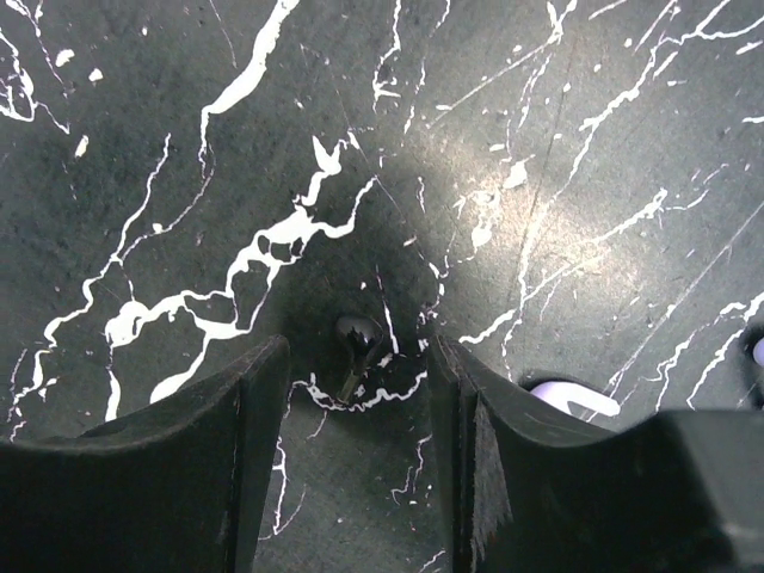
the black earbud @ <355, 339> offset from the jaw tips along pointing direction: 1.1 centimetres.
